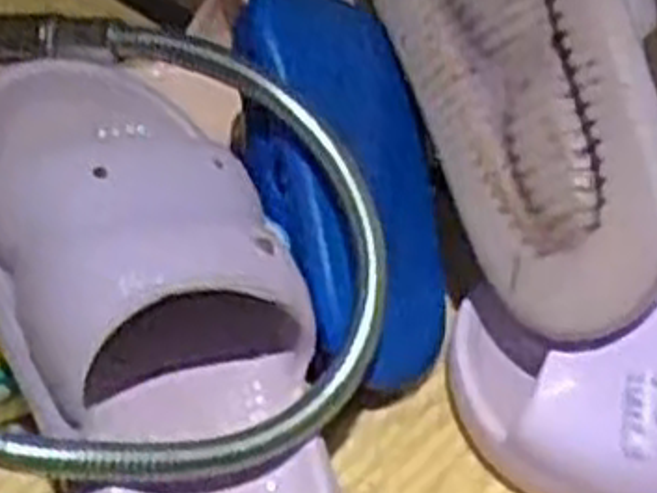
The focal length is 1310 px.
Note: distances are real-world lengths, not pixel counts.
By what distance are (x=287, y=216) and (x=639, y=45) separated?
16.0 cm

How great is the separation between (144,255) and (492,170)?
0.511ft

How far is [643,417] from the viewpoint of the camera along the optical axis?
0.488m

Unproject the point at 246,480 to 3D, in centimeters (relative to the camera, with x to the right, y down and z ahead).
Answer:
(-3.0, 8.7, 49.2)

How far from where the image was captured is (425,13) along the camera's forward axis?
0.570 meters

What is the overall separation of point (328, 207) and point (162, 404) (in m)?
0.104

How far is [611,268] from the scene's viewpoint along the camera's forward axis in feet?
1.657

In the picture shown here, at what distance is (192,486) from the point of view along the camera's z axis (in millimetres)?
486

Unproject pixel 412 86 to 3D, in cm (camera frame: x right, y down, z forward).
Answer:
(3.7, -7.0, 57.2)

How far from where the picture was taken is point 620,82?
1.647 feet

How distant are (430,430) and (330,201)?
4.32 inches

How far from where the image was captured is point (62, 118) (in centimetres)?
53.2

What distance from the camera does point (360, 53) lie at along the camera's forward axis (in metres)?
0.565

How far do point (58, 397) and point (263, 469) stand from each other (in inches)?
3.14

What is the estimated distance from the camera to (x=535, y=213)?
524mm

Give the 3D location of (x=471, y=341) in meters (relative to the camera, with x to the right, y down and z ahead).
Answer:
(0.062, 0.041, 0.562)

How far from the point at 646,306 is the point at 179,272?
183 mm

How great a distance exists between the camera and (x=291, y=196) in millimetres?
548
